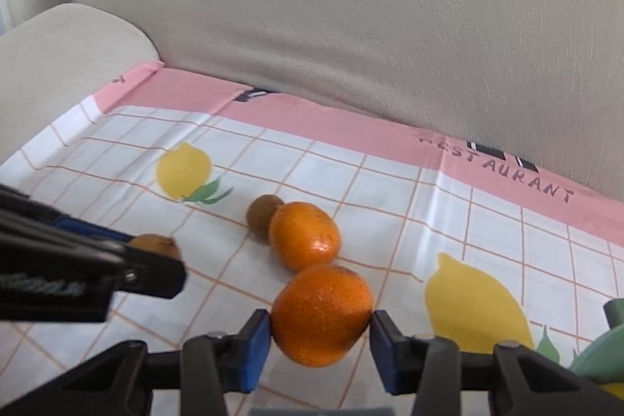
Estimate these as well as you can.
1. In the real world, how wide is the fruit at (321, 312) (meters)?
0.033 meters.
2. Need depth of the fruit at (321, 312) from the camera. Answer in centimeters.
13.3 centimeters.
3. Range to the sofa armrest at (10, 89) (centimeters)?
35.1 centimeters.
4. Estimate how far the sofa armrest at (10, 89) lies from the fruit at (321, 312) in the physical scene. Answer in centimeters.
49.2 centimeters.
